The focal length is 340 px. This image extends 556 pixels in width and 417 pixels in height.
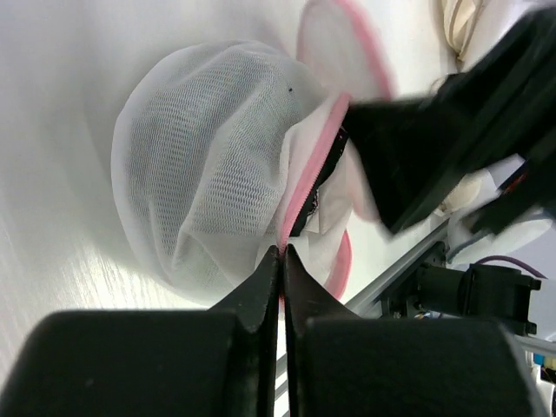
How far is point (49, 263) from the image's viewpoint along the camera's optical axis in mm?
172

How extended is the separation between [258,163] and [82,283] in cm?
12.1

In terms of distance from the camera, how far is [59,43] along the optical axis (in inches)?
6.65

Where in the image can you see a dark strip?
(318, 184)

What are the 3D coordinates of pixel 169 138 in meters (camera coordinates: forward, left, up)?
(0.160, 0.053, 0.034)

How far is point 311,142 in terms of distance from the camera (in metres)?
0.154

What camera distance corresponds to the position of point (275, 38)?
274 millimetres

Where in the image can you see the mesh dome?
[200,174]

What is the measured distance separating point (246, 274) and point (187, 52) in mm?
127

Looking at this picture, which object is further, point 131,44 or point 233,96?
point 131,44

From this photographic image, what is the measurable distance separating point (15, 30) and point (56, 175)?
6.8 cm

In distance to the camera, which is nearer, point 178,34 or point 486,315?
point 178,34

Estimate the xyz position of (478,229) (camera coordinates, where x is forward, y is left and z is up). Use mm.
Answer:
(152, -88, -9)

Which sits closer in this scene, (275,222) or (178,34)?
(275,222)

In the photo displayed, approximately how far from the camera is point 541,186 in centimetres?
12.5

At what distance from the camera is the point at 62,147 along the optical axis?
17.3 centimetres

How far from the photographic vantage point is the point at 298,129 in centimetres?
15.7

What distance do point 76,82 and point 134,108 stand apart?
3.4 cm

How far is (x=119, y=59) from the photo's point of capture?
190 millimetres
